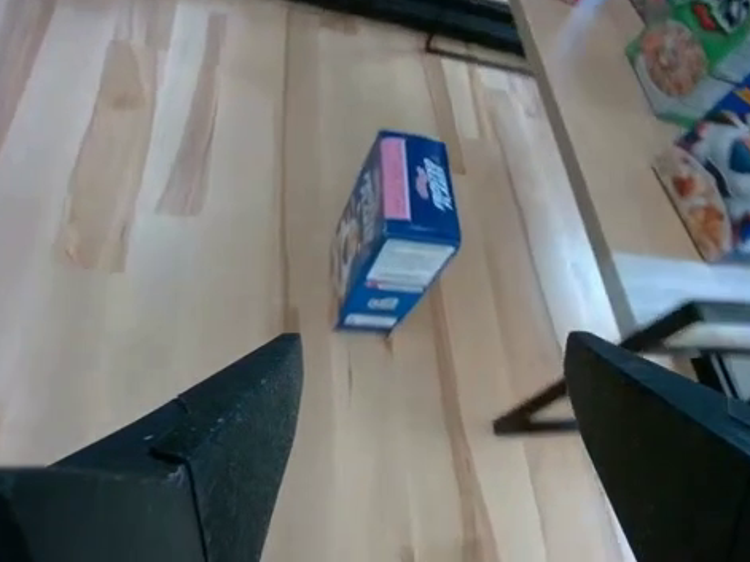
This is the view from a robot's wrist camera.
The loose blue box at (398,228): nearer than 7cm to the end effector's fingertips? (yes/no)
No.
